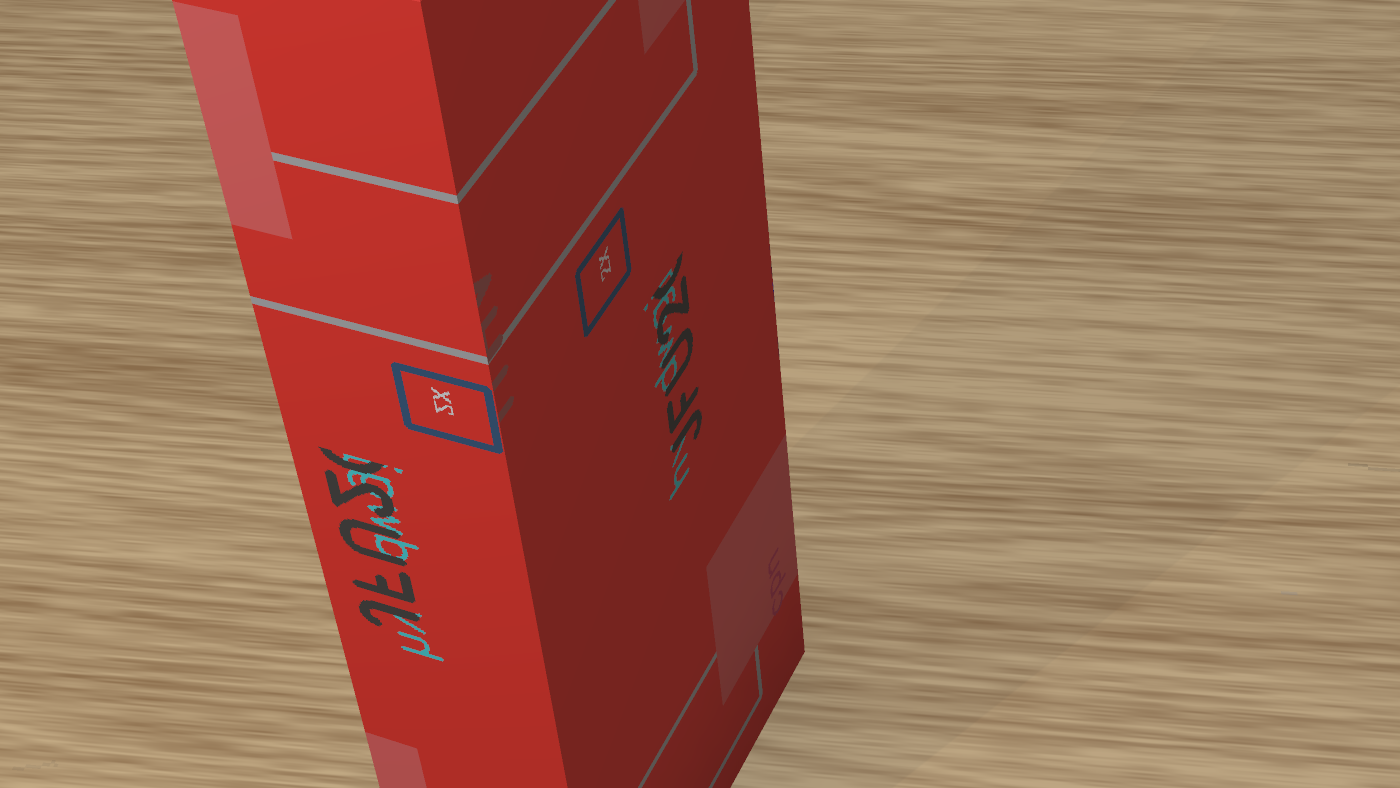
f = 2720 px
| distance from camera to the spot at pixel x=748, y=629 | 47.2 cm |
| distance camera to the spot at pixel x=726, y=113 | 40.6 cm |
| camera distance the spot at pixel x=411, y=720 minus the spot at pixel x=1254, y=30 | -21.5 cm |
